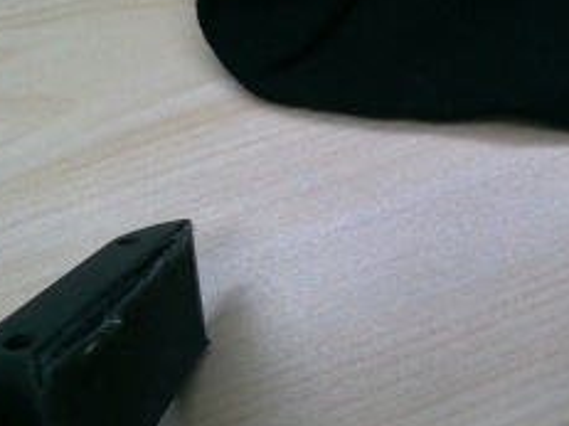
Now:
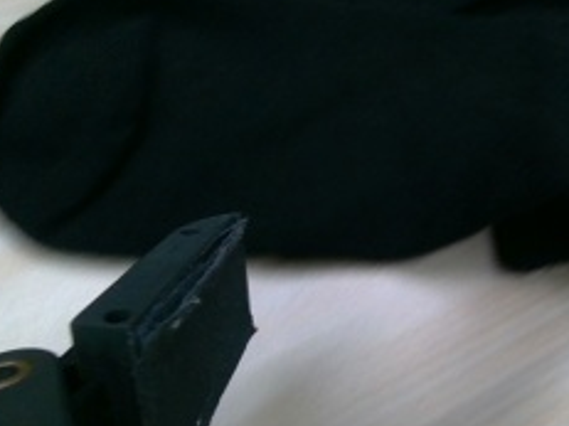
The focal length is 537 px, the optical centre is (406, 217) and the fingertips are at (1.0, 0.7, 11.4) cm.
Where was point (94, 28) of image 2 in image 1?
out of view
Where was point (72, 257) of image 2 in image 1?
[286, 111]
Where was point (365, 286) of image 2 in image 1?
out of view
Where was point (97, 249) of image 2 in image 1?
[311, 106]
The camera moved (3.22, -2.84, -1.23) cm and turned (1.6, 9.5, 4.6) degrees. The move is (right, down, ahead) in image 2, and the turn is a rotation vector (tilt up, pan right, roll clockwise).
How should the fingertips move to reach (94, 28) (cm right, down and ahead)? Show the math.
In image 1: out of view, so can't triangulate
Depth by eye ~ 15.4 cm
Right of the camera ~ -9.1 cm
Down from the camera ~ -5.5 cm
Offset = (right, down, depth) - fingertips = (-9.1, -5.5, 15.4) - (1.0, 0.7, 11.4) = (-10.1, -6.2, 4.0) cm
Between the fingers? no
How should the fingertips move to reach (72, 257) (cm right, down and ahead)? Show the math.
In image 1: (286, 111)
Lens distortion: small
With the camera's turn undone = (286, 111) rotated by (-1.6, -9.5, -4.6) degrees = (181, 135)
Parallax in y = 135 - 257 = -122 px
Pixels from centre = 135 - 217 = -82 px
Depth = (focal length * move down - pixels from centre * move ahead) / parallax = (537 * (-2.84) - (-82) * (-1.23)) / (-122) = (-1525.08 - 100.86) / (-122) = -1625.94 / (-122) = 13.3 cm
Right of the camera = (x - centre x) * depth / focal length = (72 - 406) * 13.3 / 537 = -8.3 cm
Down from the camera = (y - centre y) * depth / focal length = (257 - 217) * 13.3 / 537 = 1.0 cm
Offset = (right, down, depth) - fingertips = (-8.3, 1.0, 13.3) - (1.0, 0.7, 11.4) = (-9.3, 0.3, 1.9) cm
Between the fingers? no
